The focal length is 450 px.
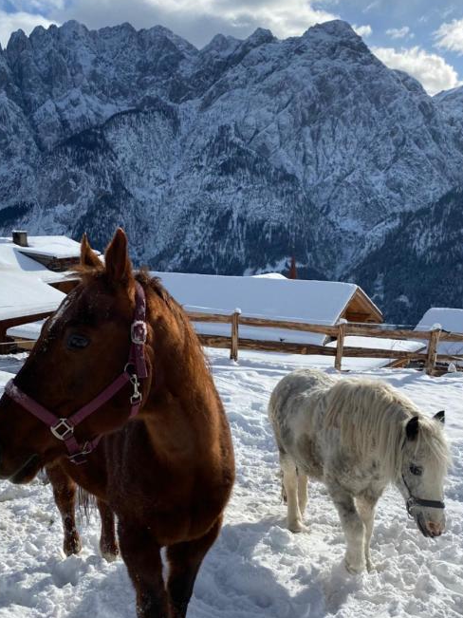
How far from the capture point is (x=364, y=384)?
3439 millimetres

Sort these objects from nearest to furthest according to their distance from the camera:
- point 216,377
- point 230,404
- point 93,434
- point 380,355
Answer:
1. point 93,434
2. point 230,404
3. point 216,377
4. point 380,355

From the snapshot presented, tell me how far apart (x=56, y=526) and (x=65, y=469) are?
47.4 inches

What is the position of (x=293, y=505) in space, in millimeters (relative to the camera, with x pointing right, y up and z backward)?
(553, -1757, -3932)

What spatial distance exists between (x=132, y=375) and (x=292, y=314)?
69.0 feet

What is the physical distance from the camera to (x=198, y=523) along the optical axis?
2.15m

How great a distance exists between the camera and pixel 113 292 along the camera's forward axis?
170 cm

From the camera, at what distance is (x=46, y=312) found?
59.2ft

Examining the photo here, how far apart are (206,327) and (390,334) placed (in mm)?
10813

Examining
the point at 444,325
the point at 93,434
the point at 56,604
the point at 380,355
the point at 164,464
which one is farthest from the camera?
the point at 444,325

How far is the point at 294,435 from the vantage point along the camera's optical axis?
3858 mm

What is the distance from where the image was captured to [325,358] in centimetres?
1365

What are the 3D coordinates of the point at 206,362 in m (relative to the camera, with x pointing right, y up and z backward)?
(-0.13, -0.28, -2.34)

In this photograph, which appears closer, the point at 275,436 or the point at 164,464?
the point at 164,464

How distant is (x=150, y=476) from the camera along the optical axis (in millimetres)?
2004

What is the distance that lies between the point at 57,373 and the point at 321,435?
2.49 metres

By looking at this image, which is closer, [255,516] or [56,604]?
[56,604]

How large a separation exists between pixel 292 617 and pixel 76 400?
2279 mm

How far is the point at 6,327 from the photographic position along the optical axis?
58.5 ft

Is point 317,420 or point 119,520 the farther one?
point 317,420

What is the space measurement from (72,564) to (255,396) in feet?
16.1

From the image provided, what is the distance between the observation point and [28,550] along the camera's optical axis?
11.1 ft

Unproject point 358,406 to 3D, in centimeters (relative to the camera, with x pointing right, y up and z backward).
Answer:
(94, -74, -335)
